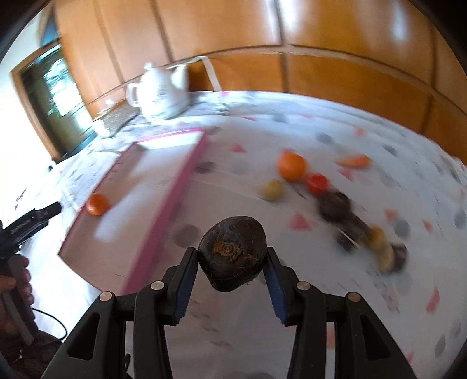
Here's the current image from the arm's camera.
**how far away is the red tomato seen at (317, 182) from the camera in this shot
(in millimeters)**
202 millimeters.

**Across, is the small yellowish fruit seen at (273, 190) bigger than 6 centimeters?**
No.

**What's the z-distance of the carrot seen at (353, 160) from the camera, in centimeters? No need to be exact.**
23 centimeters.

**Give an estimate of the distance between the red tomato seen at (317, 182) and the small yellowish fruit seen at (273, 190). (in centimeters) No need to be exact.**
6 centimeters.

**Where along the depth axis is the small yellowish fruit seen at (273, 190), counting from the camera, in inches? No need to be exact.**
8 inches.

